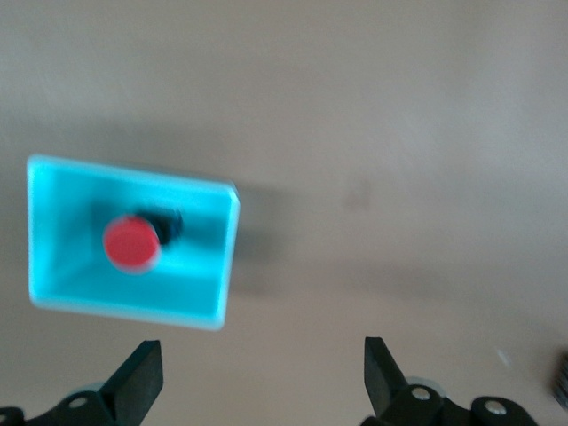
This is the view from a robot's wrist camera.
Say the depth of the red button at (131, 243). Round it.
24 cm from the camera.
Judge whether pixel (214, 131) lies more than 20 cm away from the camera.
Yes.
Could you estimate how far pixel (540, 386) is from the camera? Round it.
Approximately 38 cm.
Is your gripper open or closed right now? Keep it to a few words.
It's open
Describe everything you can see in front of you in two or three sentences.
A bright blue rectangular container sits on a plain greyish-beige surface, with a round red-topped object with a dark part inside it. Two black gripper fingers reach in from the bottom edge, set well apart. Part of a dark object is also visible at the right edge.
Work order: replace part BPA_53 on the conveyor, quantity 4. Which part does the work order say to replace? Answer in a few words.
Part BPA_53
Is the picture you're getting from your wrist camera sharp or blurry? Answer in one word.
Blurry
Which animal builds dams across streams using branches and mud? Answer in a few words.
The beaver
